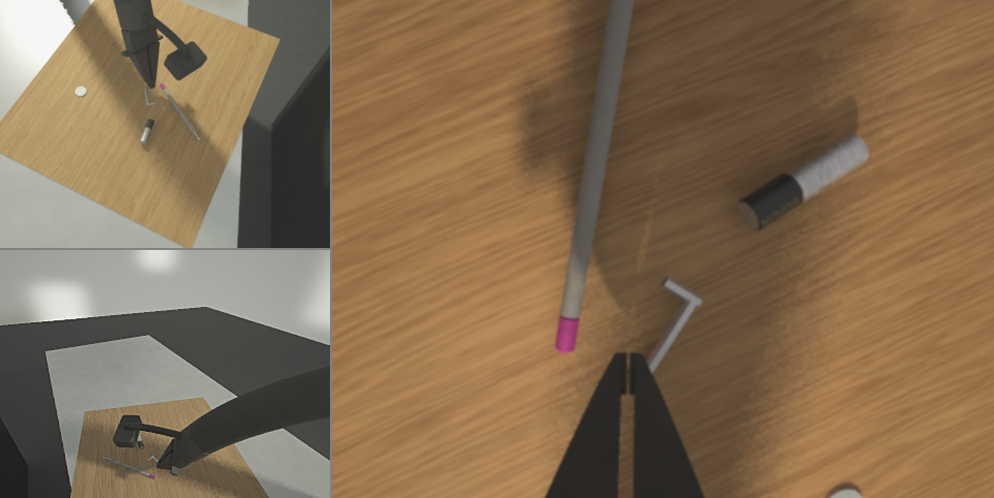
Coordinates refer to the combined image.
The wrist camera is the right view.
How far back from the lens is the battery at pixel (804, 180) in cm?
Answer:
14.3
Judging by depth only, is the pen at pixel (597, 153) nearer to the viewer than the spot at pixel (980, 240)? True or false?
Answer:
True
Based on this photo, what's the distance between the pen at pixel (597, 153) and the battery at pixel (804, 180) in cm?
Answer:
7.8
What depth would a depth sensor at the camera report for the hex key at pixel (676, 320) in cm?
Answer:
14.8
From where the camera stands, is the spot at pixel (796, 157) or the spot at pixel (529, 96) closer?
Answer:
spot at pixel (529, 96)
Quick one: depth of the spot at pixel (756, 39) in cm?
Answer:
14.6
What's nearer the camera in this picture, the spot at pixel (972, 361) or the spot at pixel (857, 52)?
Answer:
spot at pixel (857, 52)
